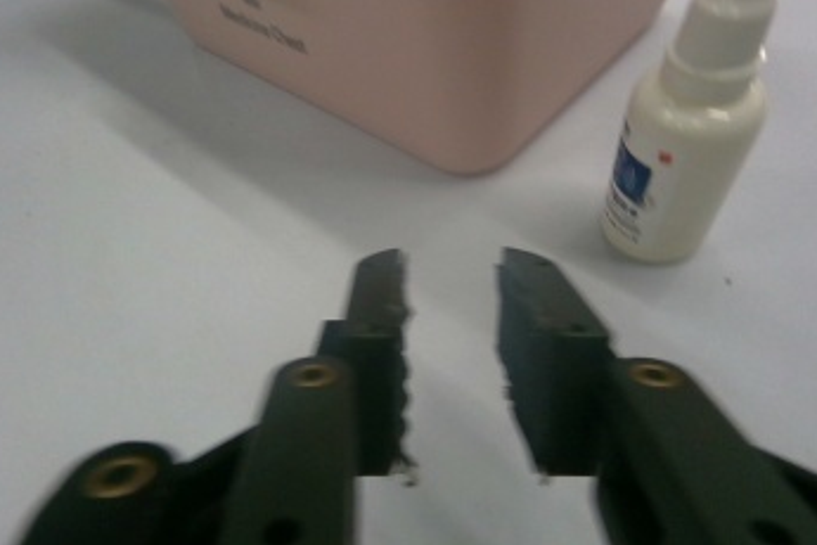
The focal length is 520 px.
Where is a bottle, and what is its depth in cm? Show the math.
Location: (683, 145)
Edges: (635, 86), (752, 144)
Size in the image = sqrt((752 - 635)^2 + (144 - 86)^2) = 131 px
Actual size: about 3.1 cm
Depth = focal length * actual size / size in the image = 520 * 3.1 / 131 = 12.3 cm
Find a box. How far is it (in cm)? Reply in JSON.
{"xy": [439, 60], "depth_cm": 14.9}
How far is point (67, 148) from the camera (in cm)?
23.7
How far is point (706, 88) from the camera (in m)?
0.116
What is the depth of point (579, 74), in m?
0.194
